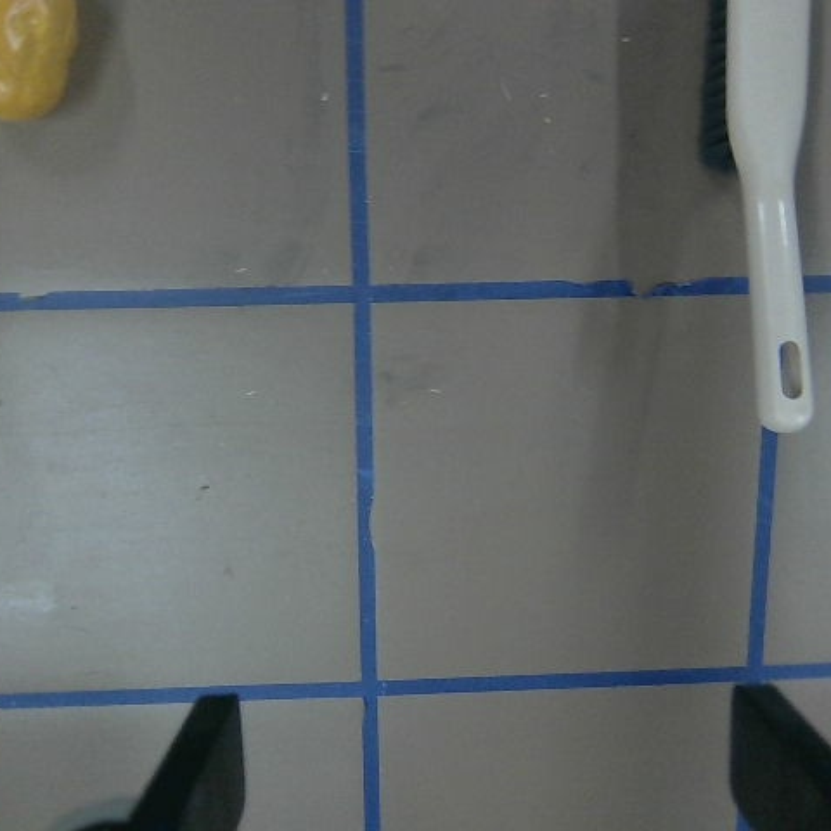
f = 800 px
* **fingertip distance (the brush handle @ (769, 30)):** 367 millimetres
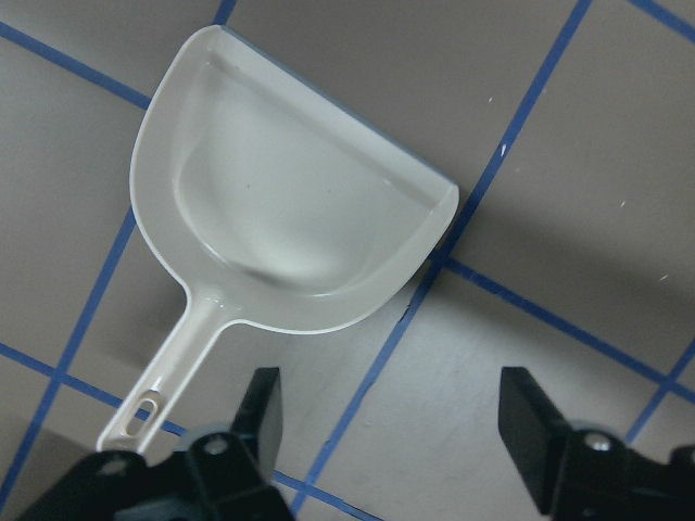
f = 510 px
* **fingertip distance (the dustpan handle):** 234 millimetres
